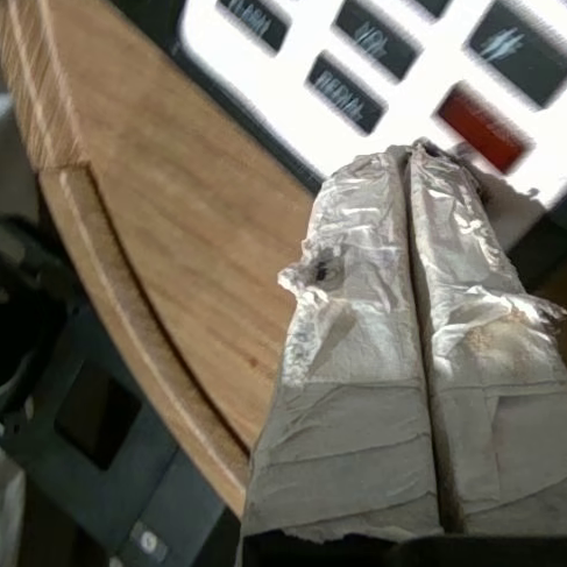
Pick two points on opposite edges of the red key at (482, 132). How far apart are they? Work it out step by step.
Real span ≈ 1.4 cm
Edges: (446, 100), (516, 161)
Span in the image = sqrt((516 - 446)^2 + (161 - 100)^2) = 93 px
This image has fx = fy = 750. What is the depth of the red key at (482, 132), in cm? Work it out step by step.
Distance = focal length * real span / span in the image = 750 * 1.4 / 93 = 11.3 cm
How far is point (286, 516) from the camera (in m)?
0.07
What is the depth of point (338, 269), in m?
0.10
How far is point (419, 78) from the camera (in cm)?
11.5
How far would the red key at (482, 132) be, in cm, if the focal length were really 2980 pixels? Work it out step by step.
Distance = focal length * real span / span in the image = 2980 * 1.4 / 93 = 44.9 cm
